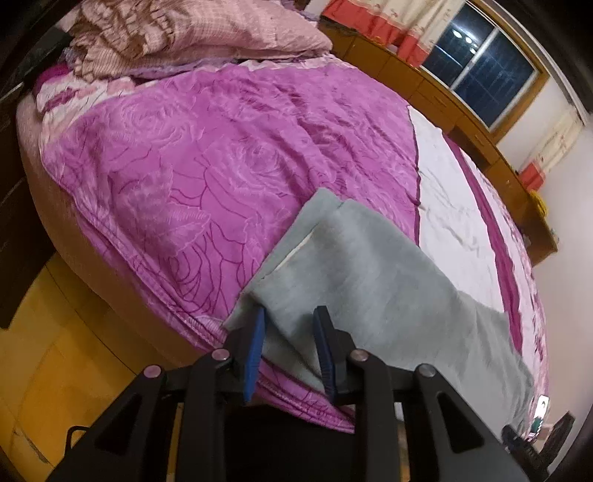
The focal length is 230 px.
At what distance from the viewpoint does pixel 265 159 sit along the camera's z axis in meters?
0.201

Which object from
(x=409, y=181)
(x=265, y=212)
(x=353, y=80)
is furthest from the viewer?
(x=353, y=80)

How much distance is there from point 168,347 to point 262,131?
0.226m

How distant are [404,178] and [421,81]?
2125mm

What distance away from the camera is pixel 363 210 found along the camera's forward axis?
0.513 ft

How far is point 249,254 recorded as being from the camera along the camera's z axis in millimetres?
134

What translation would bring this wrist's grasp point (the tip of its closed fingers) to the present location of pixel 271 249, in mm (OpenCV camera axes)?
(-9, -37, 16)

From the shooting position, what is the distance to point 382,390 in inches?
2.16

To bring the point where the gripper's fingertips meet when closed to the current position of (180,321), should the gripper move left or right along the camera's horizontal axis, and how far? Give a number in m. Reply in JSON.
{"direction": "left", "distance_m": 0.061}

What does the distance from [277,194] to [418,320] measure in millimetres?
149

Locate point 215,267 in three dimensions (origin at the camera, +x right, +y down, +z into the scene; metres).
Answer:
(-0.040, 0.008, 0.124)

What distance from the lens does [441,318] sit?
0.469 feet

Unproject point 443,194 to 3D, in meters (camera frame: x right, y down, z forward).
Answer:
(0.330, -0.121, 0.383)

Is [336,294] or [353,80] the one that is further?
[353,80]

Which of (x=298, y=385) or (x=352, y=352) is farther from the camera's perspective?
(x=298, y=385)

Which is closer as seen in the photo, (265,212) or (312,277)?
(312,277)

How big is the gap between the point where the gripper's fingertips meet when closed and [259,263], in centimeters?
3.3

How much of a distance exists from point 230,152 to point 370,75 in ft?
7.618

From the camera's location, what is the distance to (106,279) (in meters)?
0.138

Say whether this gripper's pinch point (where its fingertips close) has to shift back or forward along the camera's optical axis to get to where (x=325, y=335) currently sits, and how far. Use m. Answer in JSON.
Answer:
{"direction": "back", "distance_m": 0.040}

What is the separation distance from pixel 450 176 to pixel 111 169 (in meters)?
0.700

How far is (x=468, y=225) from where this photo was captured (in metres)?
0.366

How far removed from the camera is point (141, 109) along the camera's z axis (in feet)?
0.477

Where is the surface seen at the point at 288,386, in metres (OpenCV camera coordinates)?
(0.001, 0.076, 0.112)

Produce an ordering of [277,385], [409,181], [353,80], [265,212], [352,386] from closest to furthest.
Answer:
[352,386], [277,385], [265,212], [409,181], [353,80]

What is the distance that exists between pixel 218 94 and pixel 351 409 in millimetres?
352

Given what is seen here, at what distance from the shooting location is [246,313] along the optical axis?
0.118 metres
